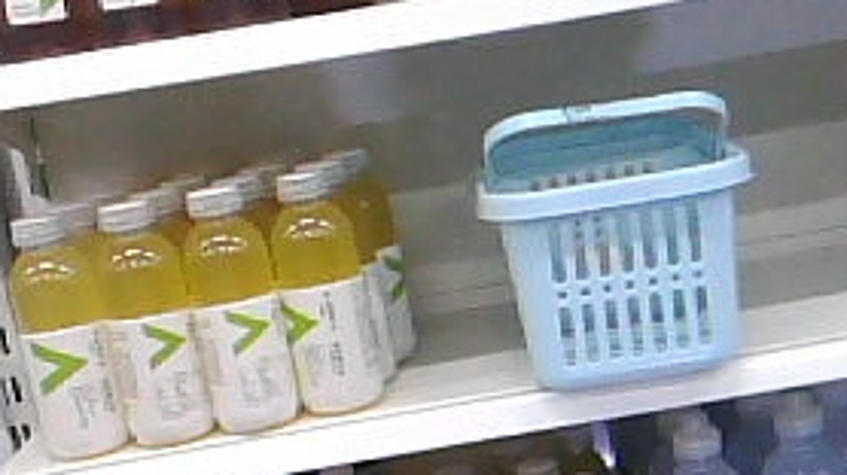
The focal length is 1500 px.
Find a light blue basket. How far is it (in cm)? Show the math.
Pixel: (604, 196)
Endpoints: (507, 257), (733, 225)
Size in pixels = √((733 - 507)² + (257 - 225)²) = 228 px
Physical size ≈ 16.2 cm
Depth = focal length × physical size / size in pixels = 1500 × 16.2 / 228 = 106.6 cm
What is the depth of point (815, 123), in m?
1.439
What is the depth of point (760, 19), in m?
1.412
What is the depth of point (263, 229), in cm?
114.5
